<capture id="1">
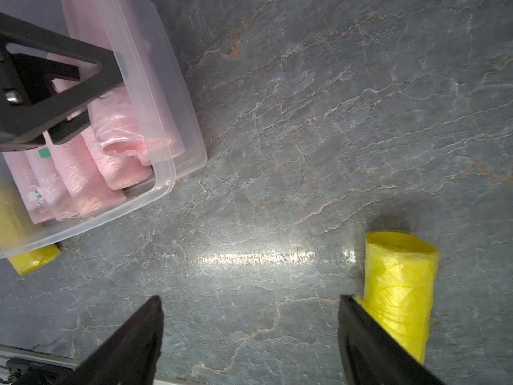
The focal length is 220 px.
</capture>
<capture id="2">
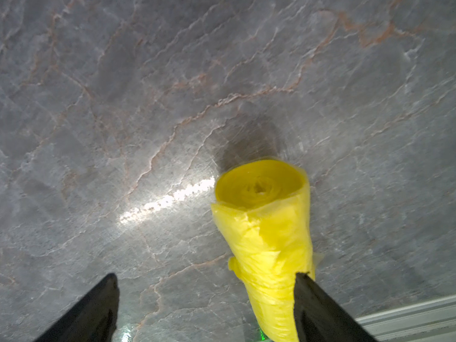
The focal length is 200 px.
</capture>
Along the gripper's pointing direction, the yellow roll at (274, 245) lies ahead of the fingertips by 12 millimeters.
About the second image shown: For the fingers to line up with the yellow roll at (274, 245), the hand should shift 34 millimeters right.
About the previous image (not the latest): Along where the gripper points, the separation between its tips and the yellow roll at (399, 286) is 56 millimeters.
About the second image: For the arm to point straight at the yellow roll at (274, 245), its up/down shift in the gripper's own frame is 13 millimeters up.
